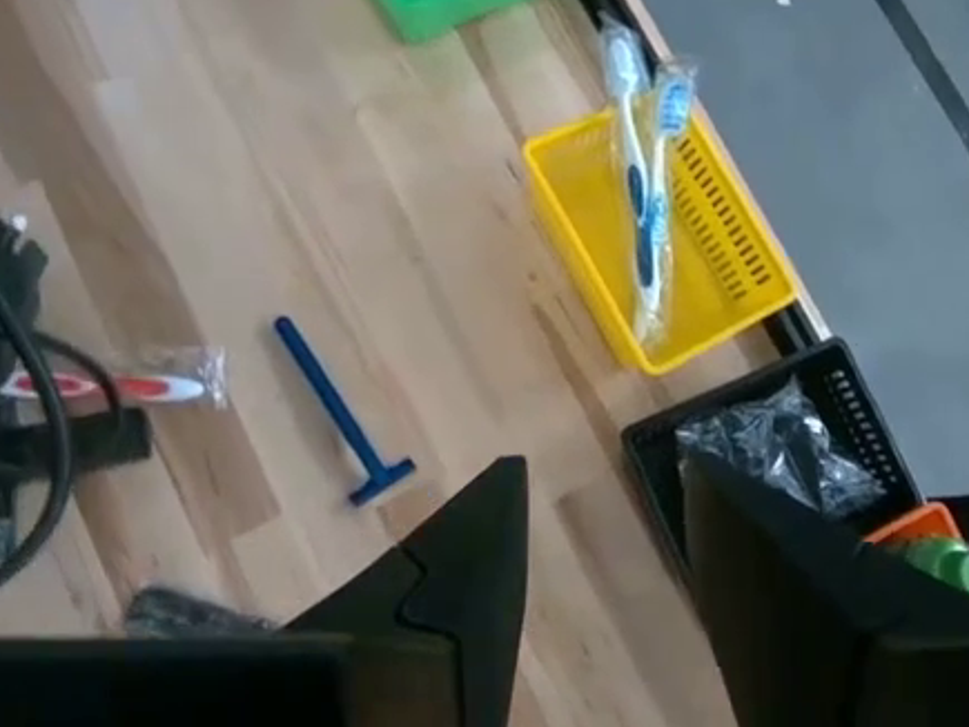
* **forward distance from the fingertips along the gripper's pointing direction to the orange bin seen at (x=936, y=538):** 23.7 cm
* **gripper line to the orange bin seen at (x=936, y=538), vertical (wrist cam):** down 17.7 cm
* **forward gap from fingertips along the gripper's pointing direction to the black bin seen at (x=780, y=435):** 28.0 cm
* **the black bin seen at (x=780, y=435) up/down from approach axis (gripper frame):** down 13.5 cm
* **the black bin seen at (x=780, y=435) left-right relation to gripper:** right
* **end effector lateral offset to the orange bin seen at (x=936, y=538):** right 20.3 cm
